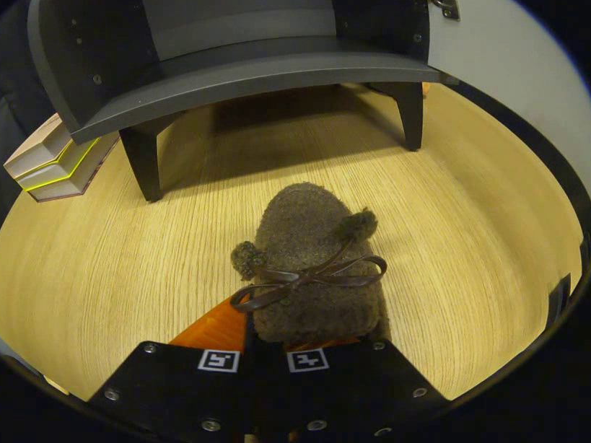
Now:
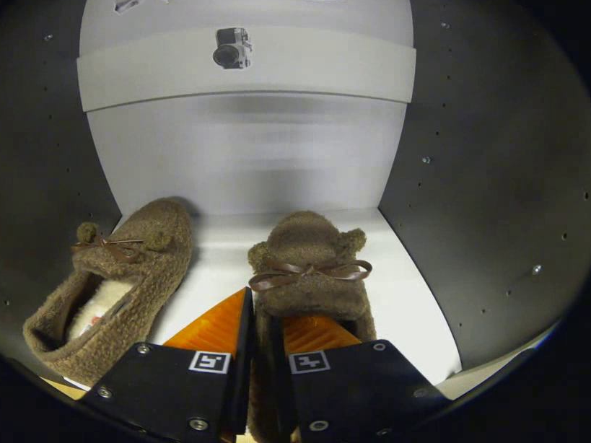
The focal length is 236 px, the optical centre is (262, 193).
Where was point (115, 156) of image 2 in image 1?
[164, 26]
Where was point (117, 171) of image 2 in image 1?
[165, 35]
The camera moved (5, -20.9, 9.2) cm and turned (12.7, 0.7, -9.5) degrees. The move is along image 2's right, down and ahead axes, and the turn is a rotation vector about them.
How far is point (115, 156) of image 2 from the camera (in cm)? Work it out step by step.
Match in image 1: (164, 26)
Lens distortion: too large to triangulate
Depth ~ 21.7 cm
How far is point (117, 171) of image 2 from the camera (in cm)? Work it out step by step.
Match in image 1: (165, 35)
Lens distortion: too large to triangulate
Depth ~ 22.8 cm
